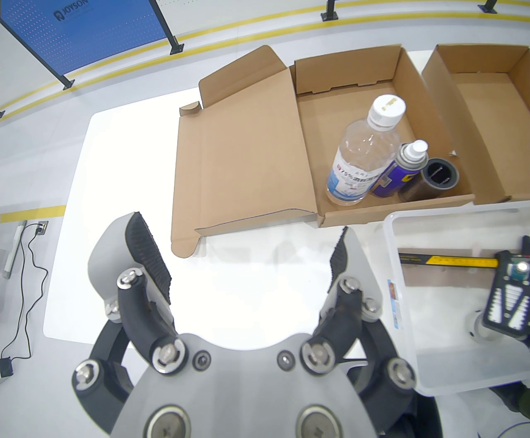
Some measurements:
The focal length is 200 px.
[request] Please report the distance between the lens and the spray can. Use cm.
[reply] 24.6 cm
[request] How wide is the bottle at pixel (370, 142), for grasping purposes? Use cm.
[reply] 6.3 cm
[request] Tell me the distance from the viewpoint to the bottle at pixel (370, 142). Use cm.
[reply] 21.2 cm
[request] What's the as-the-crow-flies distance from the spray can at pixel (411, 159) to the bottle at pixel (370, 142)? Use cm.
[reply] 8.3 cm
